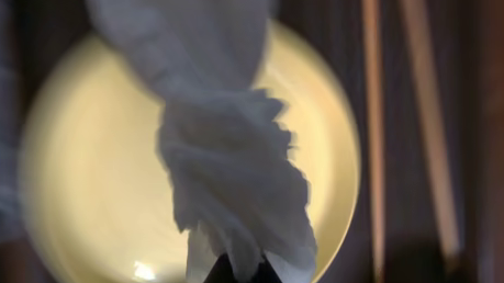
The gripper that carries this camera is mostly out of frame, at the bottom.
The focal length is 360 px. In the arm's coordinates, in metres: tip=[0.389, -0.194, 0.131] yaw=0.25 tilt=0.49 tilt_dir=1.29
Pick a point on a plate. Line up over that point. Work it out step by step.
Plate: pixel (110, 242)
Where the gripper would land: (181, 191)
Error right in the picture ≈ -0.042 m
Error up in the picture ≈ -0.031 m
Picture right, in the arm's axes = (cos(yaw), sin(yaw)) = (cos(0.25), sin(0.25)) = (0.969, 0.247)
Picture up, in the arm's axes = (-sin(yaw), cos(yaw)) = (-0.247, 0.969)
Move = error right · picture right + error up · picture up = -0.042 · (0.969, 0.247) + (-0.031) · (-0.247, 0.969) = (-0.033, -0.040) m
Goal = tip + move = (0.389, -0.194) + (-0.033, -0.040) = (0.356, -0.234) m
Distance to move = √((-0.033)² + (-0.040)²) = 0.052 m
Lined up already (within 0.02 m)? 0.052 ≥ 0.02, so no
